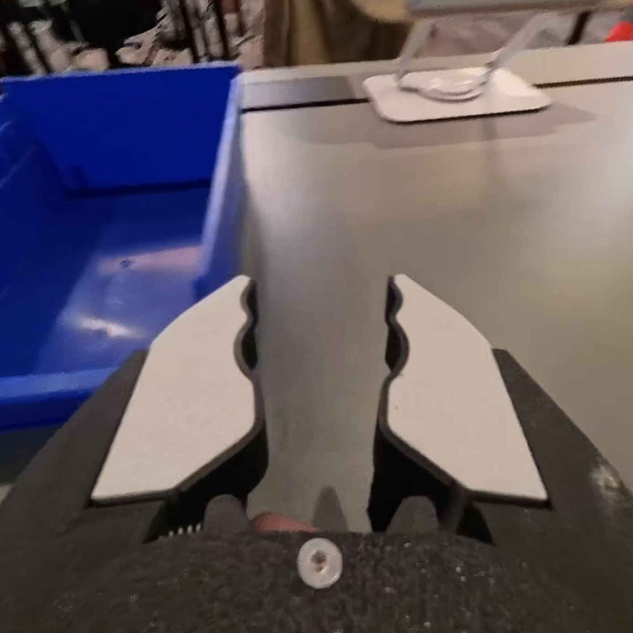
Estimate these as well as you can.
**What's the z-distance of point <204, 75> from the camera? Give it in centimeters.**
32.8 cm.

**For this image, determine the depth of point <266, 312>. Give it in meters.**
Approximately 0.272 m.

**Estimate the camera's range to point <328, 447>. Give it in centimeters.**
20.7 cm, roughly.

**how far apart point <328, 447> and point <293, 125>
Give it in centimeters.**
I'd say 42.3 cm.

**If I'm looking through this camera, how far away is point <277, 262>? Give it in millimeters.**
About 307 mm.

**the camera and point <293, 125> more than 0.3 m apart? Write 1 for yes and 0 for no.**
1

